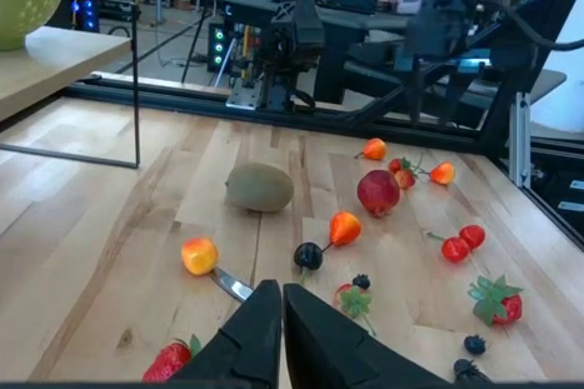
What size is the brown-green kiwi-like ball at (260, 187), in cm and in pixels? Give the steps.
True size: about 7.1 cm
Edge pixels: (227, 179), (291, 195)
Size in pixels = sqrt((291 - 227)^2 + (195 - 179)^2) = 66 px
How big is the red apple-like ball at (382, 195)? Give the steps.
True size: about 4.6 cm
Edge pixels: (364, 176), (393, 206)
Size in pixels = sqrt((393 - 364)^2 + (206 - 176)^2) = 42 px
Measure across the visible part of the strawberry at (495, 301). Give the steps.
True size: about 3.3 cm
Edge pixels: (494, 282), (497, 323)
Size in pixels = sqrt((497 - 494)^2 + (323 - 282)^2) = 41 px
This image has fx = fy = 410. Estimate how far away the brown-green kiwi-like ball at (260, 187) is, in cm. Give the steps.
Depth = focal length * true size / size in pixels = 410 * 7.1 / 66 = 44.1 cm
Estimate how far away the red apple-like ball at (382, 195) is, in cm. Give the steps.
Depth = focal length * true size / size in pixels = 410 * 4.6 / 42 = 44.9 cm
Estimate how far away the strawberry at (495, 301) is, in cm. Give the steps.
Depth = focal length * true size / size in pixels = 410 * 3.3 / 41 = 33.0 cm
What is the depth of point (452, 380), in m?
0.28
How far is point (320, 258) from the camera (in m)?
0.36
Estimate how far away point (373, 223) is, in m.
0.45
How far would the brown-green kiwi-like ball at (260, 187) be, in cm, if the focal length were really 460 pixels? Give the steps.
Depth = focal length * true size / size in pixels = 460 * 7.1 / 66 = 49.5 cm
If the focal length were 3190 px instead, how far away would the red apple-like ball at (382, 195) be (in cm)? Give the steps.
Depth = focal length * true size / size in pixels = 3190 * 4.6 / 42 = 349.4 cm
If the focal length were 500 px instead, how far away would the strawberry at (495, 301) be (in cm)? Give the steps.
Depth = focal length * true size / size in pixels = 500 * 3.3 / 41 = 40.2 cm
